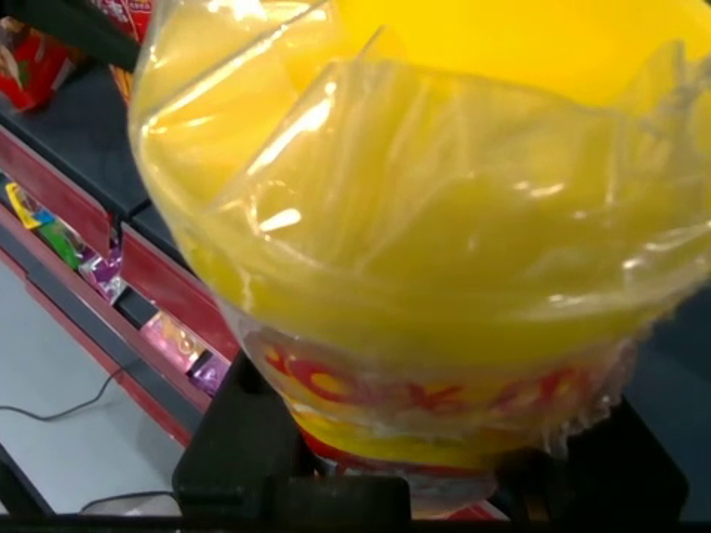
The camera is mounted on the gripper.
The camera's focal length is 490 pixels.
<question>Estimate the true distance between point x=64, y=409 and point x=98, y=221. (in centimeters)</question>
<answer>103.6 cm.</answer>
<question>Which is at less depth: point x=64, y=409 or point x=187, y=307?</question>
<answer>Point x=187, y=307.</answer>
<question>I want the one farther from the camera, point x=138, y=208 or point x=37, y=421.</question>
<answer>Point x=37, y=421.</answer>
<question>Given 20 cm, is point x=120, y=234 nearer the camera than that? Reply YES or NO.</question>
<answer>NO.</answer>
